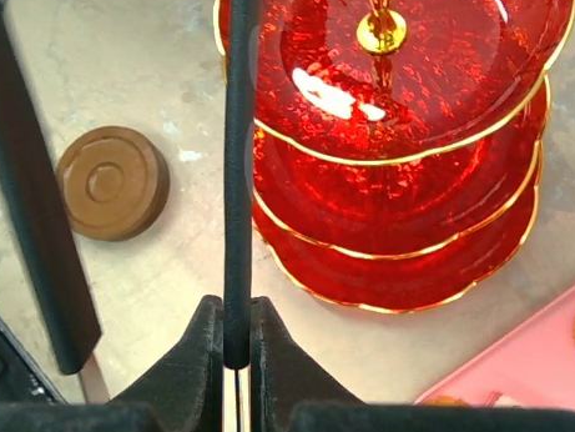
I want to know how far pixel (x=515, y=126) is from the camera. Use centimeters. 33.8
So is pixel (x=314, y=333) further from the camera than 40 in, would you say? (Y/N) N
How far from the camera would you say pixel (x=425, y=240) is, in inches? 12.9
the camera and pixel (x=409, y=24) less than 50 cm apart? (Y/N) Y
